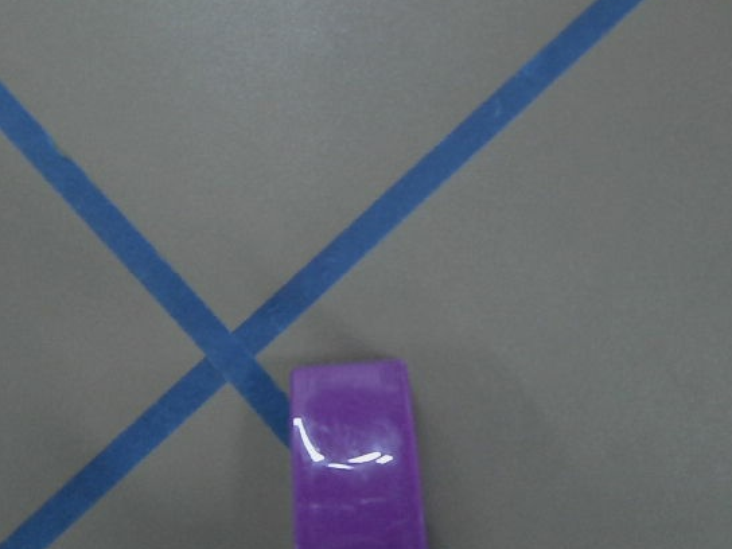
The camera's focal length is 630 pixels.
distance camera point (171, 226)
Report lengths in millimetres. About 189 millimetres
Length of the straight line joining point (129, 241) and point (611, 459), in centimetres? About 16 centimetres
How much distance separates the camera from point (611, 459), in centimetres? About 18 centimetres
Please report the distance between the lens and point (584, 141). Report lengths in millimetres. About 191 millimetres
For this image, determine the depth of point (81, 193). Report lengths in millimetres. About 189 millimetres
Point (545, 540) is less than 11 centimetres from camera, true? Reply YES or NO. NO
